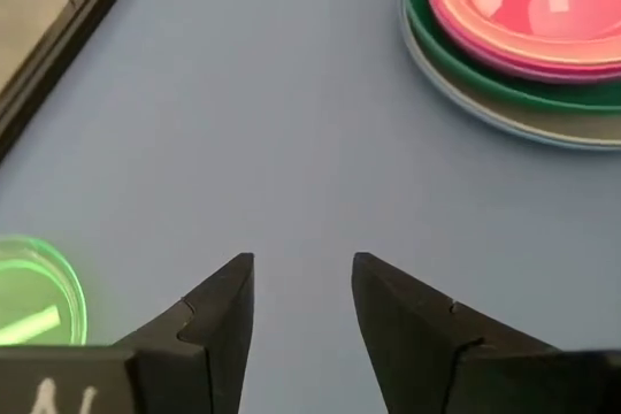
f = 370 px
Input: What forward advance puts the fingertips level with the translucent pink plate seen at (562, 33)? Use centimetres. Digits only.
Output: 21.8
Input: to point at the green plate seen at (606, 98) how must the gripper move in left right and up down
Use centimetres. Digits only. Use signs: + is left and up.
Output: -22.4, +4.1
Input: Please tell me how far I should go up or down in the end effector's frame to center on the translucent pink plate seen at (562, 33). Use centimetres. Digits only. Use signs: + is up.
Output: +8.7
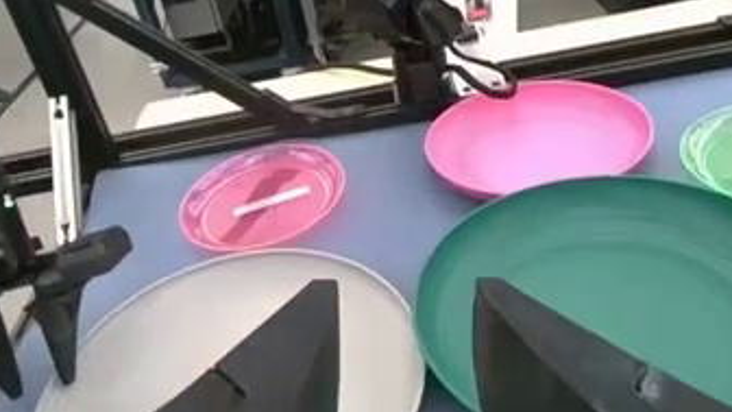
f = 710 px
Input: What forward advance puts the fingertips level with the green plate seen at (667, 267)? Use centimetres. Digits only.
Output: 32.9
